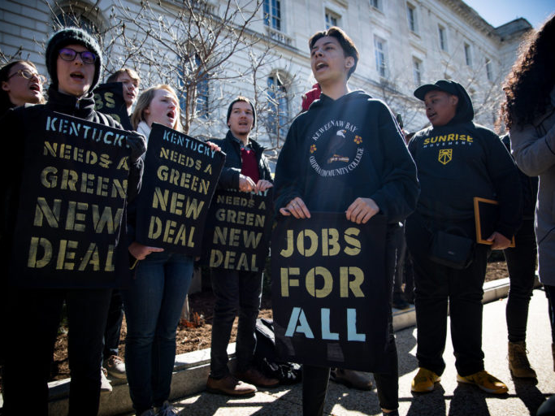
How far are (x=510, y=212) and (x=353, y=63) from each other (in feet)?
5.62

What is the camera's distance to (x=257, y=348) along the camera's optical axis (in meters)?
3.16

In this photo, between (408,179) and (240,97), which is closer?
(408,179)

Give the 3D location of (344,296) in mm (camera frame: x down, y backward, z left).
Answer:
(451, -1811, -341)

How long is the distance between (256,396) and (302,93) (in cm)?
1202

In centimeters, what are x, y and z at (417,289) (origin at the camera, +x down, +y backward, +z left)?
(68, -298, -116)

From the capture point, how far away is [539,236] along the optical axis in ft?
6.68

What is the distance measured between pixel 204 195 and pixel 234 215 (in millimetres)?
482

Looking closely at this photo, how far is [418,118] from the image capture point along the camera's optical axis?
2384cm

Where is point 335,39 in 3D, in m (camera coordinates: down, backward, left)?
(-1.04, -2.19, -0.35)

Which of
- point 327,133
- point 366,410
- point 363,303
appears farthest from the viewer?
point 366,410

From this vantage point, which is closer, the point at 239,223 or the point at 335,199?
the point at 335,199

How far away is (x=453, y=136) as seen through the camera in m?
2.96

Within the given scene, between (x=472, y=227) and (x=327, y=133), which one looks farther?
(x=472, y=227)

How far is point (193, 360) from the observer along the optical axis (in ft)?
9.57

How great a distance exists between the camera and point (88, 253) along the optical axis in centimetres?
179

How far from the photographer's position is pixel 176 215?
238 centimetres

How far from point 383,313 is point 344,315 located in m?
0.20

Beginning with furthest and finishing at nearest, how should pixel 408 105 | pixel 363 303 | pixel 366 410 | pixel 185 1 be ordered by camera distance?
pixel 408 105 > pixel 185 1 > pixel 366 410 > pixel 363 303

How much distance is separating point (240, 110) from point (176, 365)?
2.26 meters

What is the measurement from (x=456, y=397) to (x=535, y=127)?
1.94 metres

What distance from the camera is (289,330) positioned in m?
1.87

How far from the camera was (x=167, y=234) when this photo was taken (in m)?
2.27
